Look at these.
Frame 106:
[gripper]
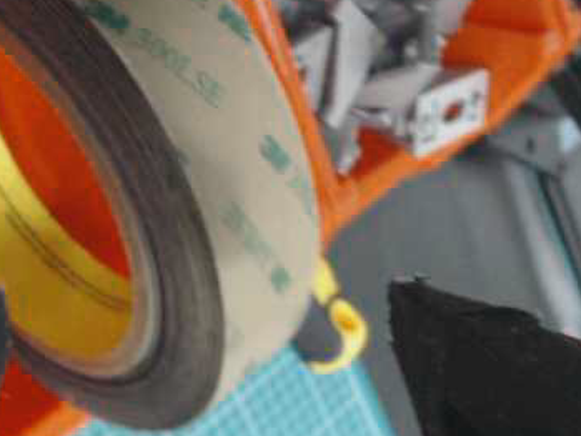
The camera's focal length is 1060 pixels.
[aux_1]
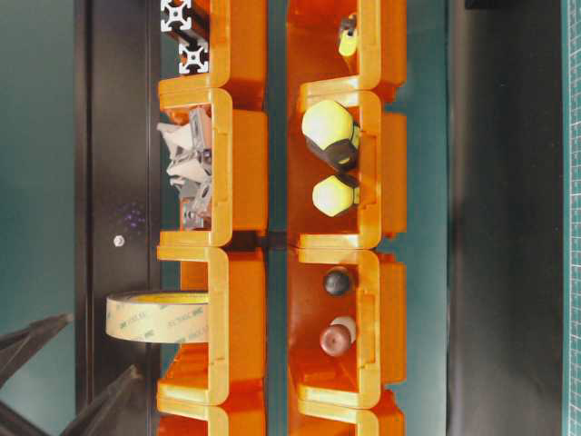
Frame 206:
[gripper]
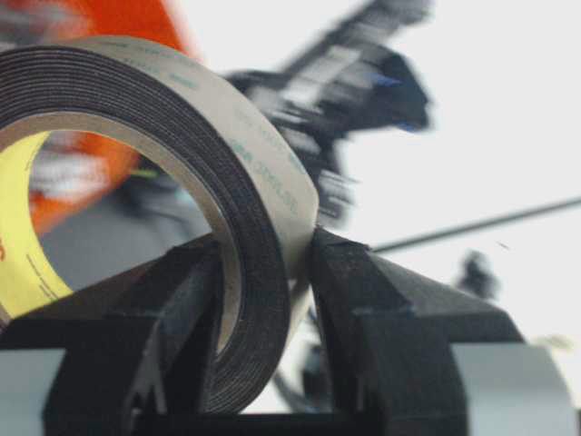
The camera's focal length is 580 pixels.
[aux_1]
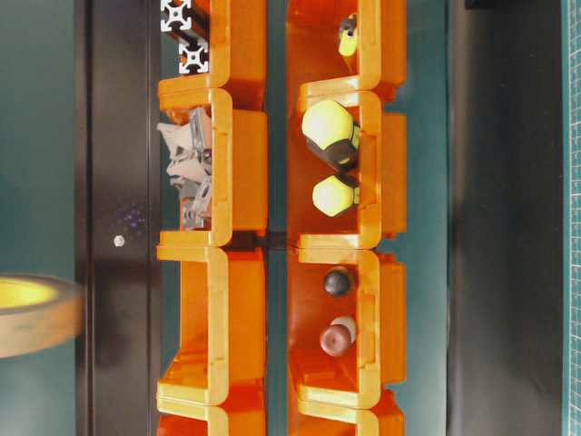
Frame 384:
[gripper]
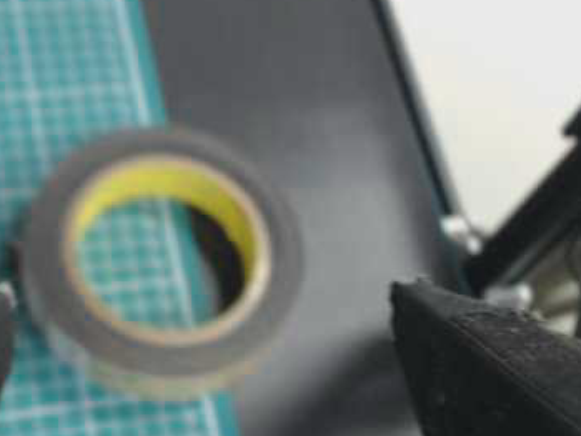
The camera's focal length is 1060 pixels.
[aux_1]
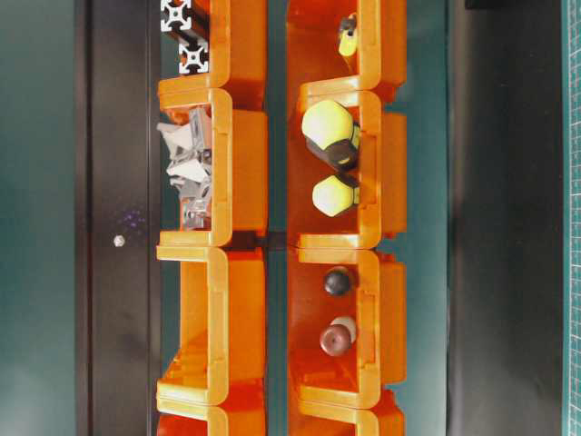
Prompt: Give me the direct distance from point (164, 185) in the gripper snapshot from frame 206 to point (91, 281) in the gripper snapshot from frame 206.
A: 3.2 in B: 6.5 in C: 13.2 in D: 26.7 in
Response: B

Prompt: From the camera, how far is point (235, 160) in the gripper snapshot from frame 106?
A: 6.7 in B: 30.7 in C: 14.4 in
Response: A

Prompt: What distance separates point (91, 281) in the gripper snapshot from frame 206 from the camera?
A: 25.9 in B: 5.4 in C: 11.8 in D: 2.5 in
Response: A

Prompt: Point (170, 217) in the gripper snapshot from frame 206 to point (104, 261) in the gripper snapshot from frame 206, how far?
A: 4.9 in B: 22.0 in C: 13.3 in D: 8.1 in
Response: A

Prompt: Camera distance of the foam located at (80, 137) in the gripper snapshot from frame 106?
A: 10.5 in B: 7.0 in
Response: B

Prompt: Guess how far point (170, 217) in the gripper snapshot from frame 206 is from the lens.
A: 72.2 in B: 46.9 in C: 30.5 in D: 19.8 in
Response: C

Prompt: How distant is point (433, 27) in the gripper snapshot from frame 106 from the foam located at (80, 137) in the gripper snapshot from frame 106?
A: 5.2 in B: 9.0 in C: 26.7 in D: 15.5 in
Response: A

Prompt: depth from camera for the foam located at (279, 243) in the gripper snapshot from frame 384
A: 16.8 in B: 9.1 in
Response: A

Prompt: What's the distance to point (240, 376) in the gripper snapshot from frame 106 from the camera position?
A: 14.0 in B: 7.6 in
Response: B

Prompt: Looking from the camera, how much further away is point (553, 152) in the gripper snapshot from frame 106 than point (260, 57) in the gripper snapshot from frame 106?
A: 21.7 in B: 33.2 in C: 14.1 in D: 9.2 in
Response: A

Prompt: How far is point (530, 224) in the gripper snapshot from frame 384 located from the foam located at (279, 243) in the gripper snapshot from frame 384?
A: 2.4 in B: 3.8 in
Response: B

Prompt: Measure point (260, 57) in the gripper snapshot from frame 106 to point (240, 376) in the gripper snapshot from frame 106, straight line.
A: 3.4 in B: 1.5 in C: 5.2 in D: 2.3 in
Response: D

